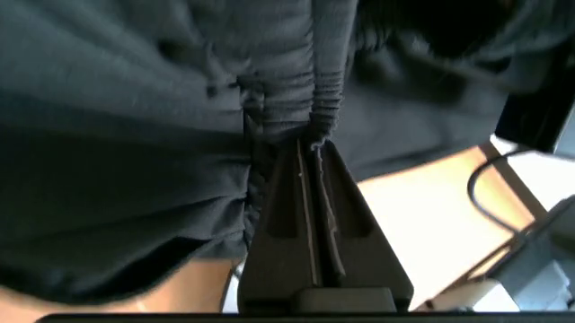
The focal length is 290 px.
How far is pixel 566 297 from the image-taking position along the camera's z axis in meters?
0.35

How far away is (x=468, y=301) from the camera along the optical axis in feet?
1.14

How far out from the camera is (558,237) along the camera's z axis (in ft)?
1.17

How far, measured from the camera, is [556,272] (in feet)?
1.15

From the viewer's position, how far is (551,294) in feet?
1.13

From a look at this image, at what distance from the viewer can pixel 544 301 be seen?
343mm

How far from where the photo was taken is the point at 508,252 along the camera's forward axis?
36.3 centimetres
